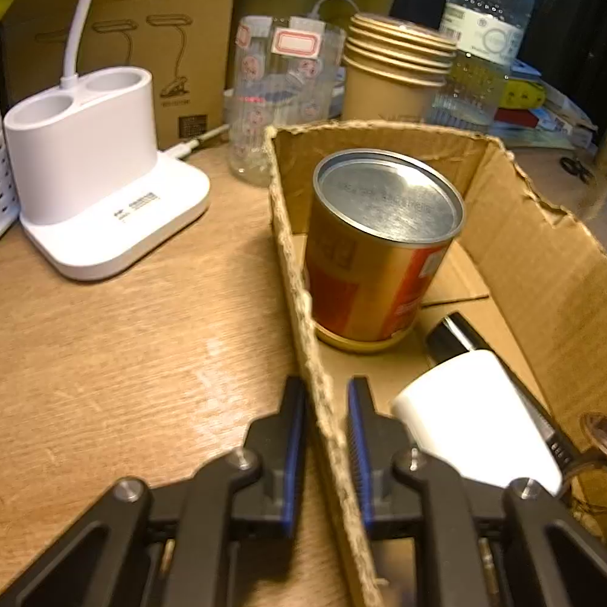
Tell me the actual length of the tin can. Use centimetres. Leave out the unit. 8.1
Check whether the tin can measures more than 10 cm from side to side. Reply YES or NO. NO
From where the camera stands, is the white bottle or the cardboard box closer? white bottle
What distance separates the tin can from the camera in centimetres? Leave out the unit. 11.0
